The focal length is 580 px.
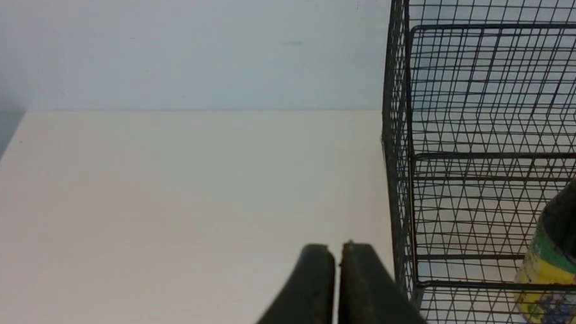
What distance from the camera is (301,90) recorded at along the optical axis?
1.915 feet

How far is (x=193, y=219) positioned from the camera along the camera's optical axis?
51.8 cm

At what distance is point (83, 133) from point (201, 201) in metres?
0.16

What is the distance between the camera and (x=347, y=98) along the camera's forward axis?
590mm

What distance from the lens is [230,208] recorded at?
0.52 metres

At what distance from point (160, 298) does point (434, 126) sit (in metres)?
0.31

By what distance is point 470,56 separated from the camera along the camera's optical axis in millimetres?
541

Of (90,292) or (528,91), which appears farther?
(528,91)

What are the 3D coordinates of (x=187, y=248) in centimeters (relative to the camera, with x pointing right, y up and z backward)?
(-8.5, -7.3, -49.8)

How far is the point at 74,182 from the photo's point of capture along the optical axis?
1.815 feet

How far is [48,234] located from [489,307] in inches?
14.59

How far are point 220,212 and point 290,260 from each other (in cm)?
8.2

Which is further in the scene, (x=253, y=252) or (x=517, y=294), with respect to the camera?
(x=253, y=252)

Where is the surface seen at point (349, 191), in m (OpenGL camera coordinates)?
(0.057, -0.028, -0.532)

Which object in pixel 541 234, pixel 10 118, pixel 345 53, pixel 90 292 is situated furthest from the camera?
pixel 10 118

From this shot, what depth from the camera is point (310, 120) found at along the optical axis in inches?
23.56

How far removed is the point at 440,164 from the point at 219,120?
0.751 ft

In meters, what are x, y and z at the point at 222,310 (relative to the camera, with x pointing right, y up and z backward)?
(-0.050, -0.115, -0.458)

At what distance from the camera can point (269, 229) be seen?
50.7 cm

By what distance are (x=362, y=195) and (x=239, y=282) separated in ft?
0.45

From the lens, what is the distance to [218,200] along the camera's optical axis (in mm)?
531

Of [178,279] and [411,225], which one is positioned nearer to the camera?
[411,225]

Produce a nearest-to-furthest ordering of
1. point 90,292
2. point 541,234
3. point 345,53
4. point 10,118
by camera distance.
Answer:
1. point 541,234
2. point 90,292
3. point 345,53
4. point 10,118
